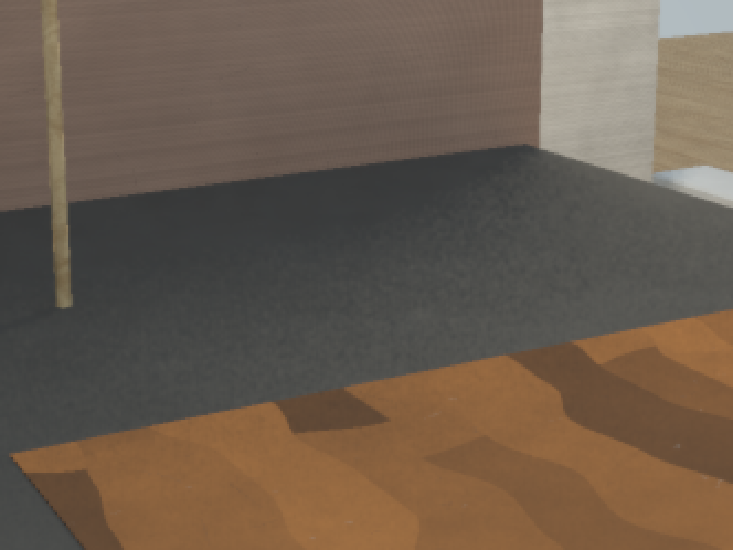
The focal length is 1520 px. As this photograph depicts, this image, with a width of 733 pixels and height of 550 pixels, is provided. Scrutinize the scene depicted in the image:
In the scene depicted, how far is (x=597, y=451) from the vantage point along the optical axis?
52.7 centimetres

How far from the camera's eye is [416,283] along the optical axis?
28.13 inches

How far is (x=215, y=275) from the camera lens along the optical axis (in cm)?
72.8

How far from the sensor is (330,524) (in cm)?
47.5
